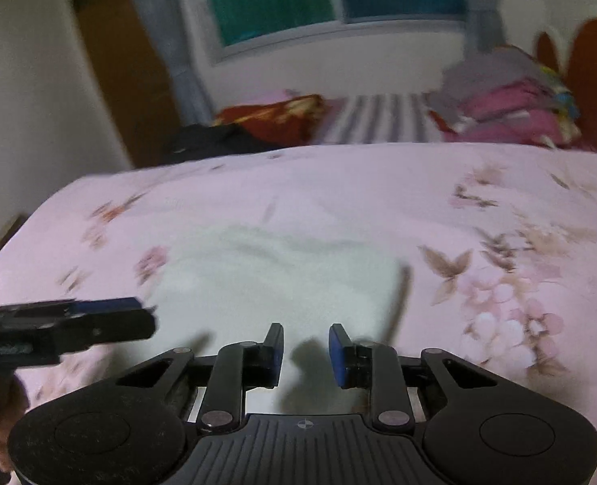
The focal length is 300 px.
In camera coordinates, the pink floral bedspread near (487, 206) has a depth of 270 millimeters.
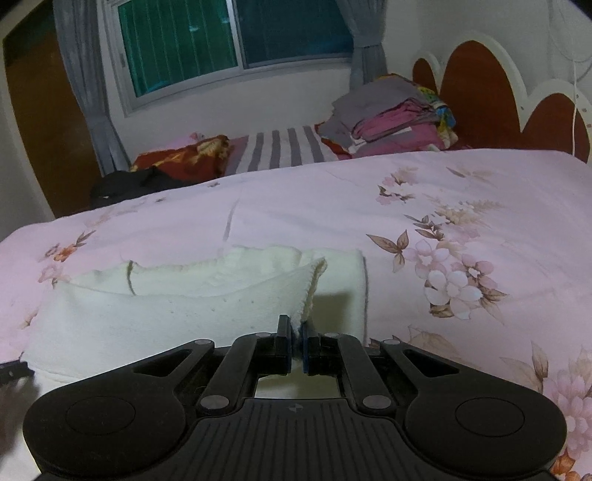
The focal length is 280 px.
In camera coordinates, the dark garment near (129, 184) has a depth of 976 millimeters.
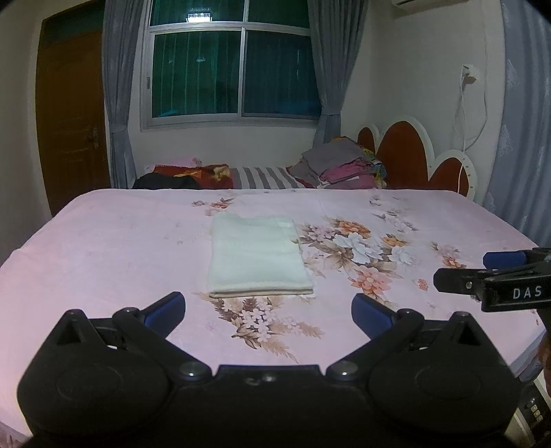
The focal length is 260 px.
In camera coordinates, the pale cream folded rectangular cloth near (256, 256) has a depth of 491 millimeters.
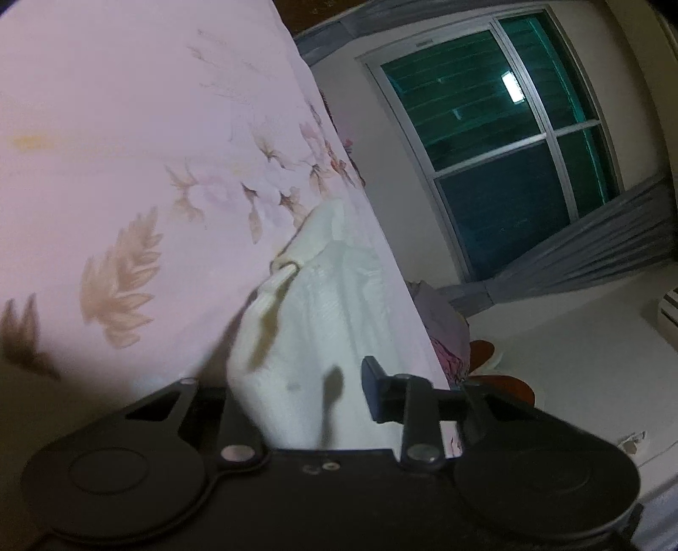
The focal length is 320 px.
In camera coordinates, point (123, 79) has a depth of 90 millimeters.
